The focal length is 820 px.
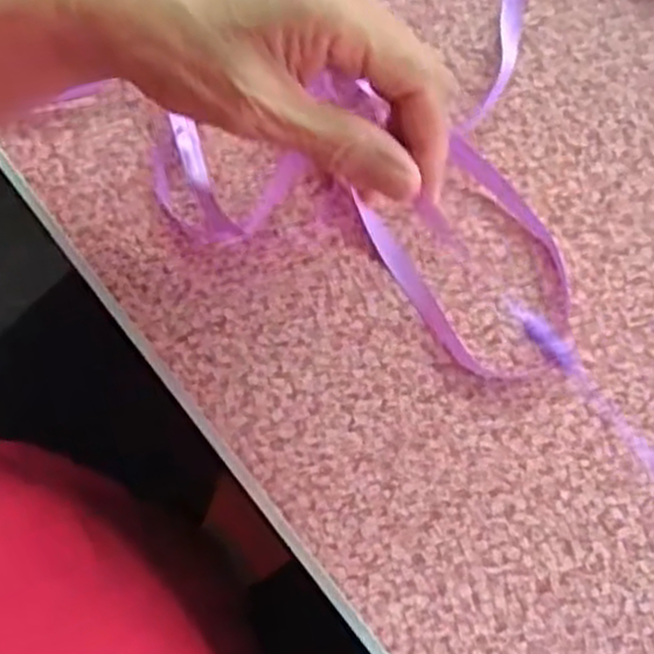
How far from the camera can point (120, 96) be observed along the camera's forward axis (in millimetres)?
395

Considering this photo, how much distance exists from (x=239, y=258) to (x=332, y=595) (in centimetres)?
14.8

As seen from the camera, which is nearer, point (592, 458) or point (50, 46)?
point (50, 46)

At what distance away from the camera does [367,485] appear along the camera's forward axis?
0.353m

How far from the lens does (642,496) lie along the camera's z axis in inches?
13.42

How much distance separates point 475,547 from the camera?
0.345 m

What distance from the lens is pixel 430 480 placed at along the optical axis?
1.152ft

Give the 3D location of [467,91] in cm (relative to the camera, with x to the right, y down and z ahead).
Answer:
(6.8, -11.2, 37.5)

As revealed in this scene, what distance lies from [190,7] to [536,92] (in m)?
0.177

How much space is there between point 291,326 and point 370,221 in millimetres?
60

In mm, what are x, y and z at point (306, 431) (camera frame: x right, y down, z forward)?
(-7, 43, 358)

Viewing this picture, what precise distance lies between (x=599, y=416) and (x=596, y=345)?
0.101 feet

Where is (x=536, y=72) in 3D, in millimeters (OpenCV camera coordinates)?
(102, -123, 375)

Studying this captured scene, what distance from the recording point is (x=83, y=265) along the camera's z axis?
0.382 meters

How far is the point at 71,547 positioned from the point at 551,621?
0.629ft

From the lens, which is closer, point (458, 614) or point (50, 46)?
point (50, 46)

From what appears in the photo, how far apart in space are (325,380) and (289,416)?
2.2cm

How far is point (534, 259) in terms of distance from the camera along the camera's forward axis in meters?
0.362

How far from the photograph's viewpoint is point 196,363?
0.368m

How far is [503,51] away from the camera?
14.88 inches
